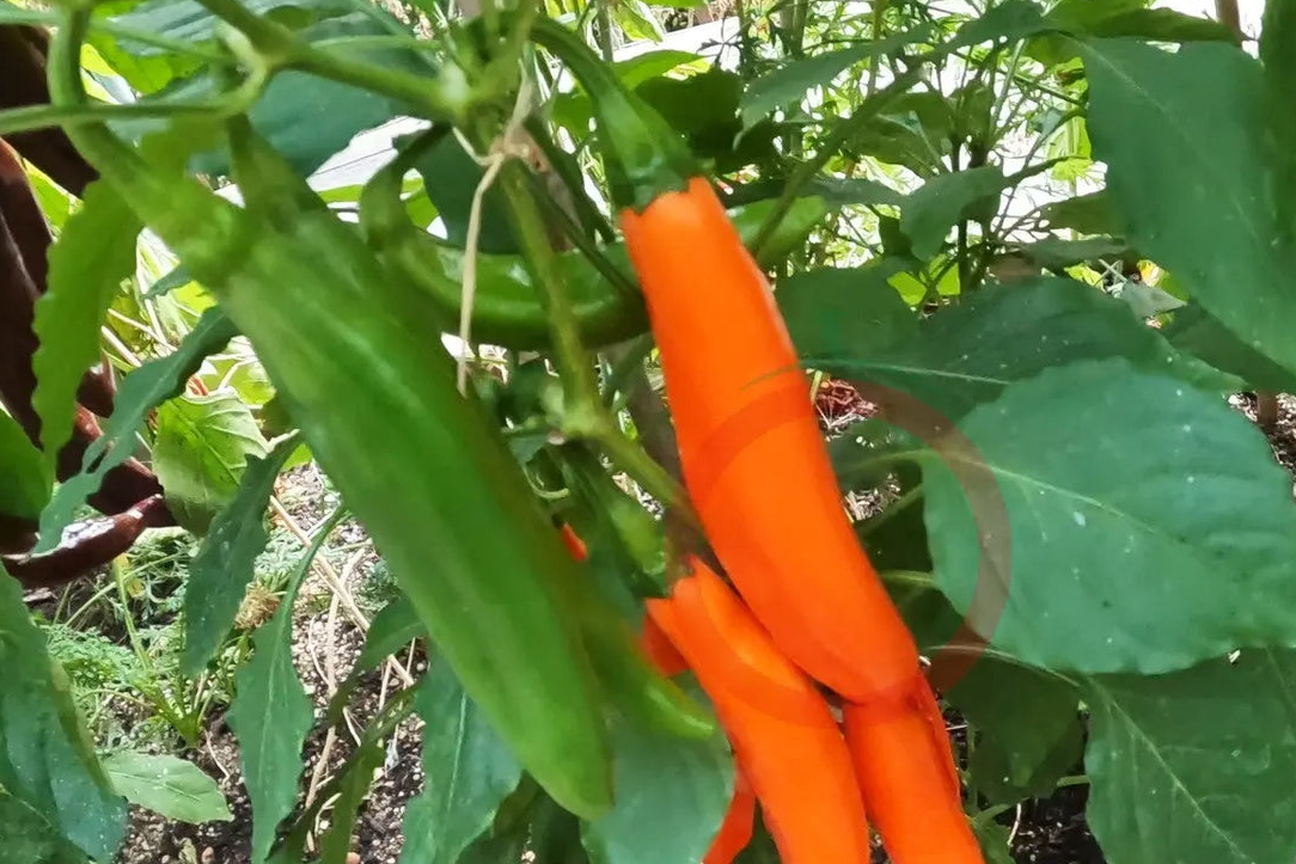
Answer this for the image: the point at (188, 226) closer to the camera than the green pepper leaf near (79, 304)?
yes
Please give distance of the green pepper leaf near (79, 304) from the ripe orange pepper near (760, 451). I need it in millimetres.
166
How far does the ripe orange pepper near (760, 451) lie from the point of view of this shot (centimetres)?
41.0
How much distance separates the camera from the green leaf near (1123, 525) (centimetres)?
40.3
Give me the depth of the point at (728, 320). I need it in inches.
15.9
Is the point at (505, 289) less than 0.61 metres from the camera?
yes
